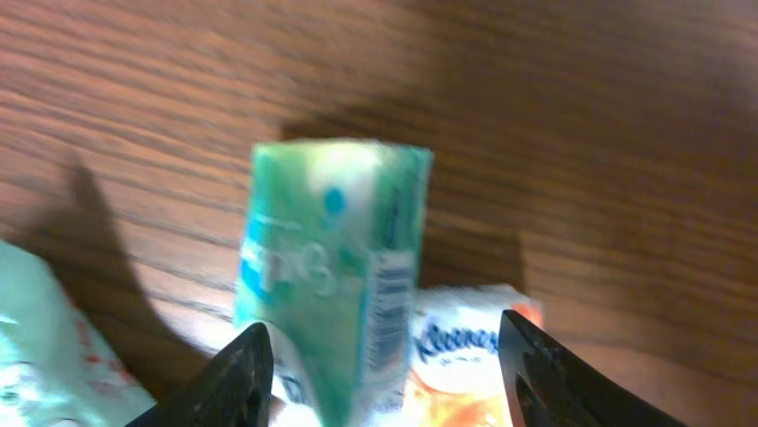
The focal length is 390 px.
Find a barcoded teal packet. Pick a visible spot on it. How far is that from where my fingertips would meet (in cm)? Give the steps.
Where the fingertips would meet: pixel (374, 353), depth ≈ 9.5 cm
Barcoded teal packet: pixel (335, 212), depth ≈ 9.4 cm
Ahead = object depth - fingertip depth = 9.4 - 9.5 = -0.1 cm
Right of the fingertips ≈ -0.9 cm
Down from the fingertips ≈ -3.5 cm
Total distance = sqrt(ahead^2 + right^2 + down^2) = sqrt((-0.1)^2 + (-0.9)^2 + (-3.5)^2) = 3.6 cm
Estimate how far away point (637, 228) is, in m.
0.153
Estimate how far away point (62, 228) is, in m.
0.129
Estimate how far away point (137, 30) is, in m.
0.129
